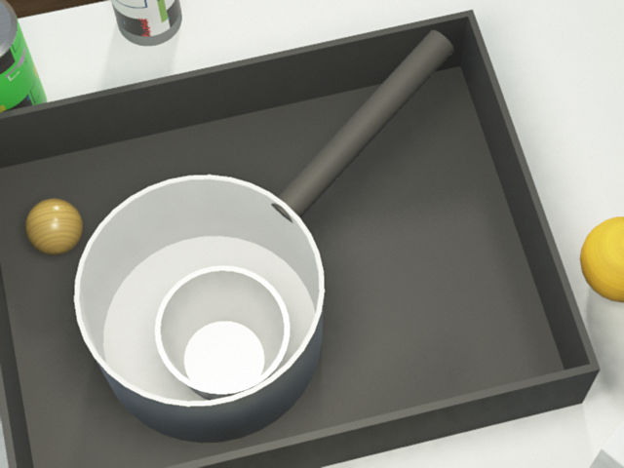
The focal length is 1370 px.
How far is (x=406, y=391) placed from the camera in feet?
3.28

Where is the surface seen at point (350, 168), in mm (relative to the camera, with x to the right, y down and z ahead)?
(30, -52, 1078)

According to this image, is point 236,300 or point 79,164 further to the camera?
point 79,164

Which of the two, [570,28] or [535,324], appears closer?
[535,324]

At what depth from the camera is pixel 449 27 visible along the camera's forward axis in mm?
1058

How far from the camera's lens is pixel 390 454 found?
0.98 meters

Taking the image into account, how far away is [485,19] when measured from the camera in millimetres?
1137

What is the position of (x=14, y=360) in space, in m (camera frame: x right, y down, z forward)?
(-0.218, 0.092, 1.005)

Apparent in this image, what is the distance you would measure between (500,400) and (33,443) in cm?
33.5

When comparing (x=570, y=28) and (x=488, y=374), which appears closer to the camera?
(x=488, y=374)

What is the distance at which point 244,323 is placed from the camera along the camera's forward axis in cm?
100.0

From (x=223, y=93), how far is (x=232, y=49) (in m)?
0.08

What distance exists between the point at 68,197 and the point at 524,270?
356 mm

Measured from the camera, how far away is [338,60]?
3.484 feet

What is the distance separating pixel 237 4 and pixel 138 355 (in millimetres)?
319

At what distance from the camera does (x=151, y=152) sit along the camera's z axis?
42.77 inches

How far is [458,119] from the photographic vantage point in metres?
1.09
